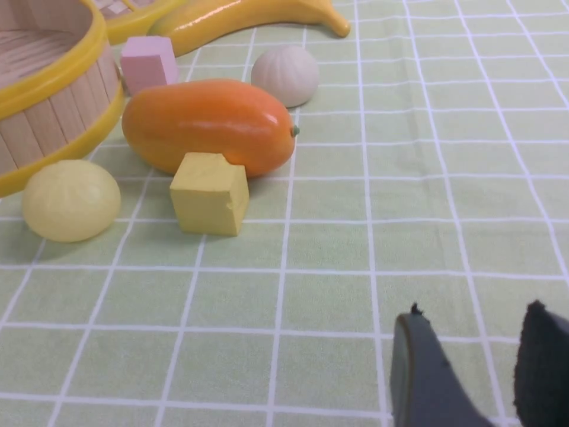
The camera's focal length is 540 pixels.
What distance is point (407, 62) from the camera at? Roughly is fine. 0.46 meters from the camera.
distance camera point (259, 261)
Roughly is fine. The depth is 0.30 meters.
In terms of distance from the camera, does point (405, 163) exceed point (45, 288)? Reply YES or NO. YES
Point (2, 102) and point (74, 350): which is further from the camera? Probably point (2, 102).
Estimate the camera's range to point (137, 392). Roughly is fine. It's roughly 0.25 meters from the lens.
